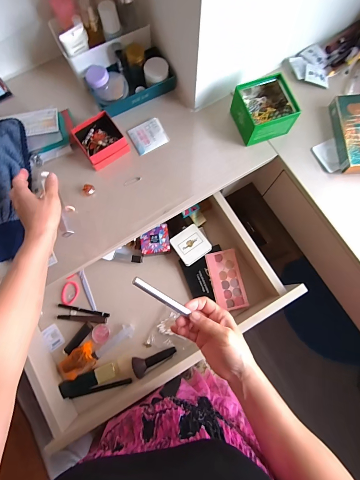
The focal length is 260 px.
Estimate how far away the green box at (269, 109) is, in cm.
56.0
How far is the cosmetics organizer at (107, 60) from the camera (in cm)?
56.5
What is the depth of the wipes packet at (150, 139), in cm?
57.9
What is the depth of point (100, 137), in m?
0.53
